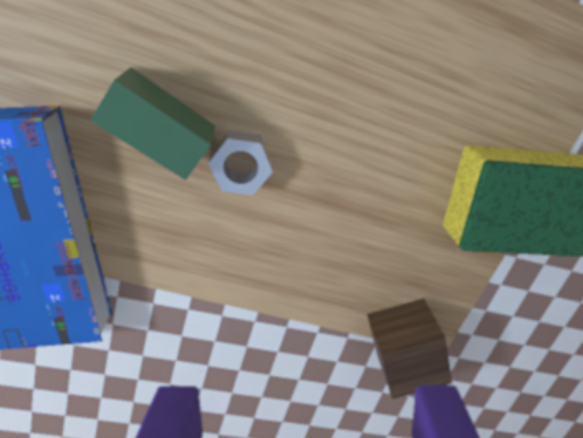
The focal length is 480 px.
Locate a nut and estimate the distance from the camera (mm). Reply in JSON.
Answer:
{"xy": [238, 179], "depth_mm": 290}

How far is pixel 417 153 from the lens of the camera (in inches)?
11.91

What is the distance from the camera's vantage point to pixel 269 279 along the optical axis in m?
0.335

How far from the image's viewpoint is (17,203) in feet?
0.875

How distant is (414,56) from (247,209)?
0.445 feet

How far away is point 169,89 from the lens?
0.274 metres

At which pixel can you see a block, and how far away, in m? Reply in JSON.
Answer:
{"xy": [154, 122], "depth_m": 0.244}

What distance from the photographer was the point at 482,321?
369 millimetres

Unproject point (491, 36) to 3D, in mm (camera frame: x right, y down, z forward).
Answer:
(114, -104, 275)

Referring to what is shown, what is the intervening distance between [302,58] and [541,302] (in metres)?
0.259

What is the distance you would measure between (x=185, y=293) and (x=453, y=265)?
0.627 ft

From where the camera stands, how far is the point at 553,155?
0.299 metres

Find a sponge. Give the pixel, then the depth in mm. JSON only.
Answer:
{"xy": [530, 201], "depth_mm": 284}

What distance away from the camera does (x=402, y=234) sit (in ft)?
1.075

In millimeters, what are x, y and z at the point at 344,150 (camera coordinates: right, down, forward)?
(33, -42, 298)

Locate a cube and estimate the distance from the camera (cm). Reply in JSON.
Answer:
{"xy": [410, 348], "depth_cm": 31.6}

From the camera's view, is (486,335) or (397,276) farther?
(486,335)

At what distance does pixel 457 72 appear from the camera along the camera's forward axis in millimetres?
282

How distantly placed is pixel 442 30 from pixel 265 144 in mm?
119
